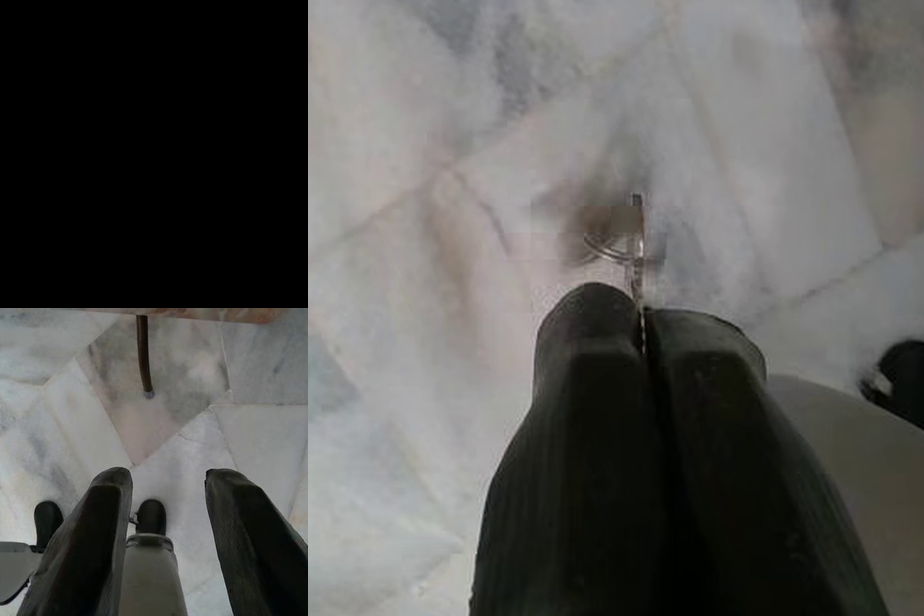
the spot at (401, 402) camera distance: 25.8 in
depth to the spot at (437, 365): 25.8 in
the spot at (529, 99) depth estimate: 25.1 in
camera depth of the spot at (449, 396): 25.8 in
the spot at (392, 278) camera range: 25.5 in
